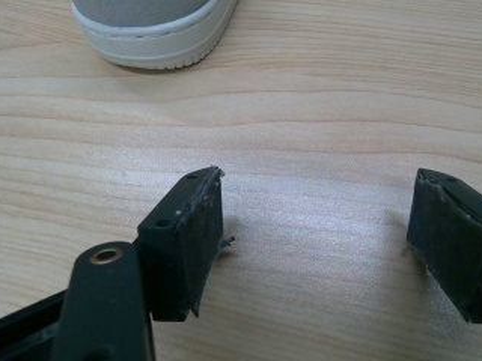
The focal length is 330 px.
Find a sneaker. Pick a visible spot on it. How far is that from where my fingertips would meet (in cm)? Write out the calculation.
Where the fingertips would meet: pixel (316, 199), depth ≈ 11.2 cm
Sneaker: pixel (152, 26), depth ≈ 12.0 cm
Forward = object depth - fingertip depth = 12.0 - 11.2 = 0.8 cm
Right of the fingertips ≈ -5.9 cm
Down from the fingertips ≈ -6.3 cm
Total distance = √(forward² + right² + down²) = √(0.8² + (-5.9)² + (-6.3)²) = 8.7 cm
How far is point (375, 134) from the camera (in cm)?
12.6
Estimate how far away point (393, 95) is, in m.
0.14
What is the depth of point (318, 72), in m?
0.14
